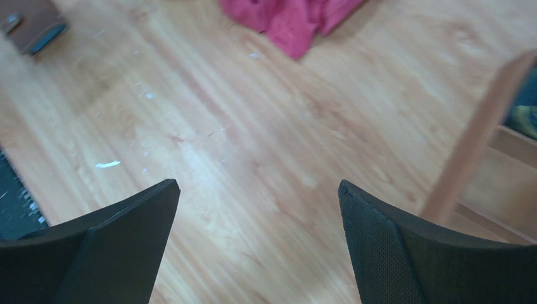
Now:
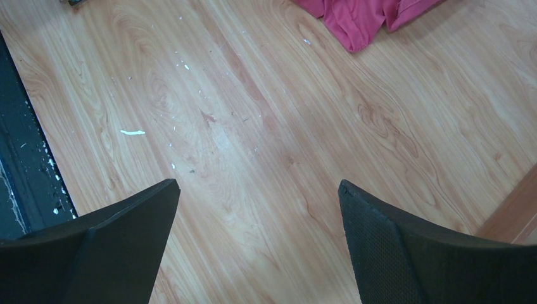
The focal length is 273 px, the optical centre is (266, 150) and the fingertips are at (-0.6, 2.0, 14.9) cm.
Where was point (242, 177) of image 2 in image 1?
[215, 187]
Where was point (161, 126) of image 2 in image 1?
[134, 153]
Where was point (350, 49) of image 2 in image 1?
[292, 56]
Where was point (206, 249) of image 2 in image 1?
[193, 259]
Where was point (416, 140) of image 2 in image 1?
[364, 127]
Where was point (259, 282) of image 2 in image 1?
[245, 280]
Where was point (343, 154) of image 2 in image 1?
[302, 150]
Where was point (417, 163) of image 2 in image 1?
[367, 146]
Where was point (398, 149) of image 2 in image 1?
[349, 137]
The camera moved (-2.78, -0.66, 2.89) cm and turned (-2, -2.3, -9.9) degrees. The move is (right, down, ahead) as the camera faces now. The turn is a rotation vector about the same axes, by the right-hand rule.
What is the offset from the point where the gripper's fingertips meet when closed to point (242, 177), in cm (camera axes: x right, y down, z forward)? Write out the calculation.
In image 1: (215, 187)
Lens distortion: small
Corrected for the turn = (215, 187) rotated by (2, 2.3, 9.9) degrees = (222, 169)
Disparity in x = 222 - 242 = -20 px
Pixels from centre = 222 - 266 = -44 px
Depth = (focal length · move right - pixels from centre · move ahead) / disparity = (273 · (-2.78) - (-44) · 2.89) / (-20) = (-758.94 - (-127.16)) / (-20) = -631.78 / (-20) = 31.6 cm
Right of the camera = (x - centre x) · depth / focal length = (242 - 266) · 31.6 / 273 = -2.8 cm
Down from the camera = (y - centre y) · depth / focal length = (177 - 150) · 31.6 / 273 = 3.1 cm
Offset = (right, down, depth) - fingertips = (-2.8, 3.1, 31.6) - (-0.6, 2.0, 14.9) = (-2.2, 1.1, 16.7) cm
Between the fingers? no
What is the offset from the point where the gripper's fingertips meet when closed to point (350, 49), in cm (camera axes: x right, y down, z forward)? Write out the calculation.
In image 1: (292, 56)
Lens distortion: small
Corrected for the turn = (292, 56) rotated by (2, 2.3, 9.9) degrees = (320, 52)
Disparity in x = 320 - 350 = -30 px
Pixels from centre = 320 - 266 = 54 px
Depth = (focal length · move right - pixels from centre · move ahead) / disparity = (273 · (-2.78) - 54 · 2.89) / (-30) = (-758.94 - 156.06) / (-30) = -915 / (-30) = 30.5 cm
Right of the camera = (x - centre x) · depth / focal length = (350 - 266) · 30.5 / 273 = 9.4 cm
Down from the camera = (y - centre y) · depth / focal length = (49 - 150) · 30.5 / 273 = -11.3 cm
Offset = (right, down, depth) - fingertips = (9.4, -11.3, 30.5) - (-0.6, 2.0, 14.9) = (10.0, -13.3, 15.6) cm
Between the fingers? no
